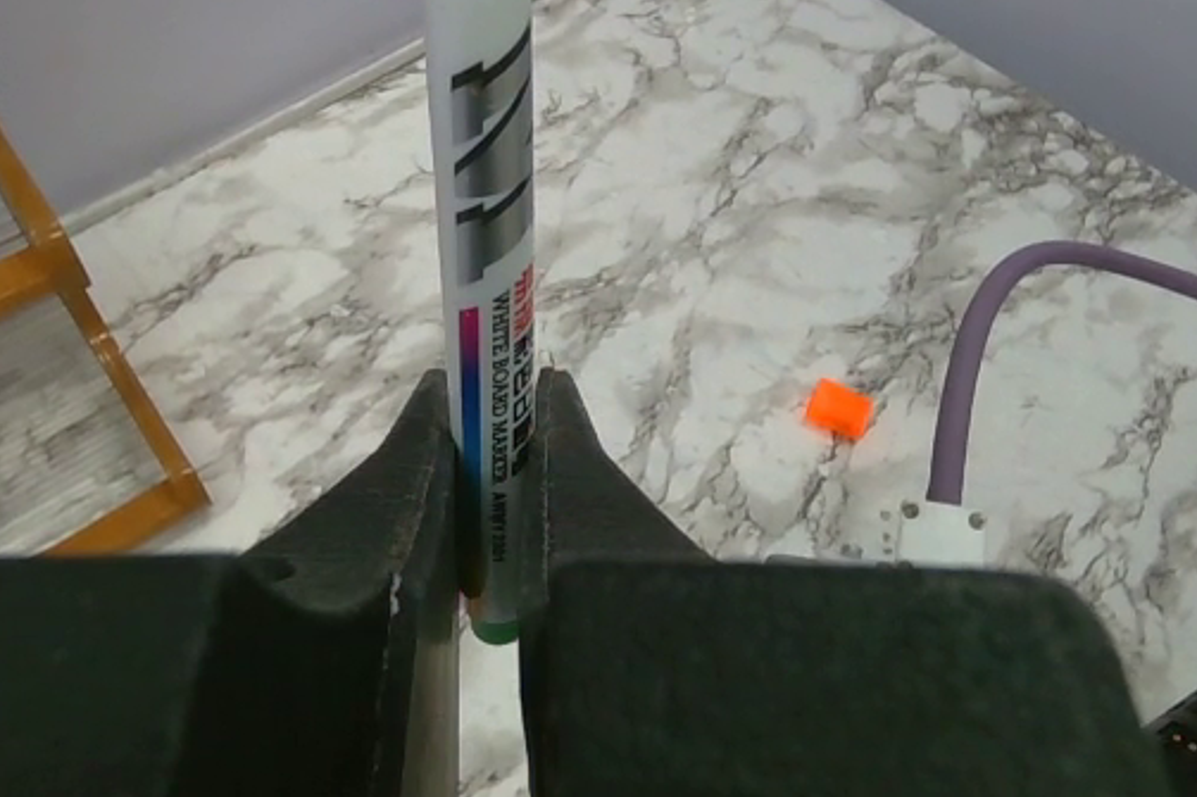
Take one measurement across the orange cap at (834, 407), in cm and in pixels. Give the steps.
True size ~ 3.3 cm
Endpoints: (810, 397), (869, 422)
Size in the image = sqrt((869 - 810)**2 + (422 - 397)**2) = 64 px
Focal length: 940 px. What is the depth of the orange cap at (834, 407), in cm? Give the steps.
Depth = focal length * true size / size in the image = 940 * 3.3 / 64 = 48.5 cm
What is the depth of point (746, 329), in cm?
54.6
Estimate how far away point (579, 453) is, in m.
0.107
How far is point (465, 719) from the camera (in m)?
0.104
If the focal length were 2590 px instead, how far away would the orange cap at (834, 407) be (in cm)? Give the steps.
Depth = focal length * true size / size in the image = 2590 * 3.3 / 64 = 133.5 cm
